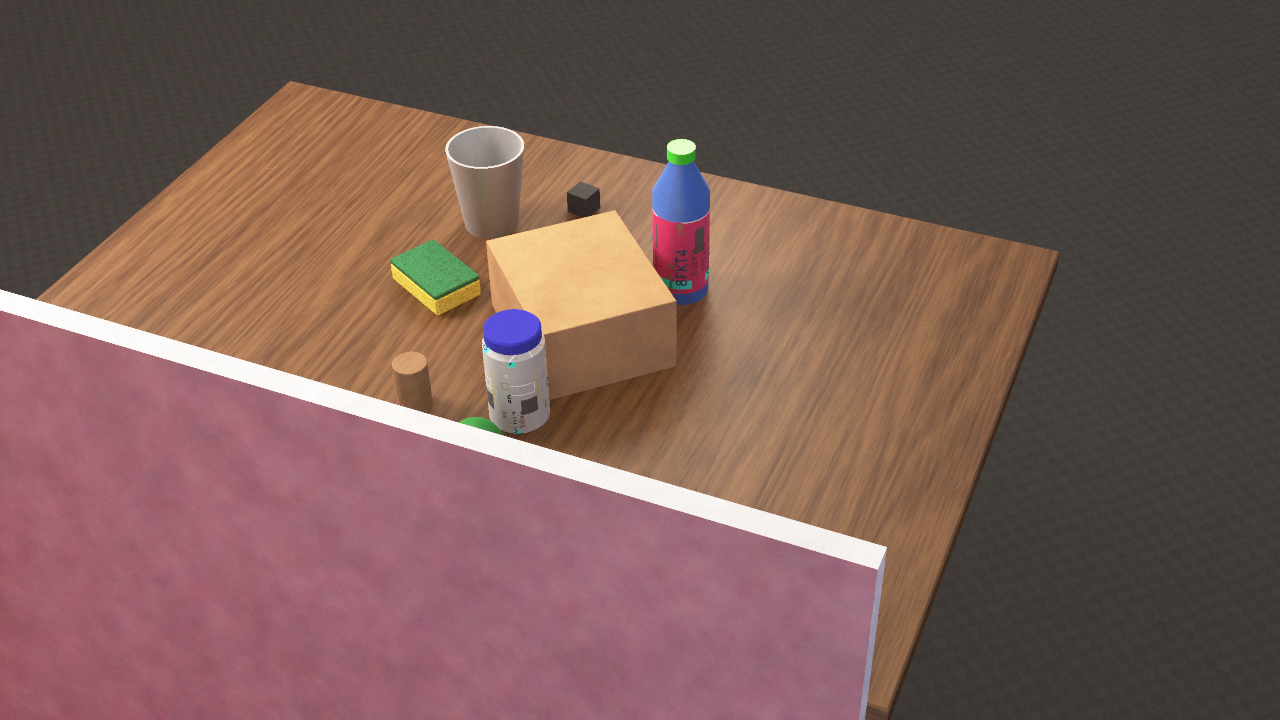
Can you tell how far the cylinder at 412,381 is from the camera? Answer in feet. 5.1 feet
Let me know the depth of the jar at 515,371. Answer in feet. 4.9 feet
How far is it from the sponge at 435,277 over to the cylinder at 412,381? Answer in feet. 0.7 feet
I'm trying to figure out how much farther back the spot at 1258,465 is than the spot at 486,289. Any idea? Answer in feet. 2.5 feet
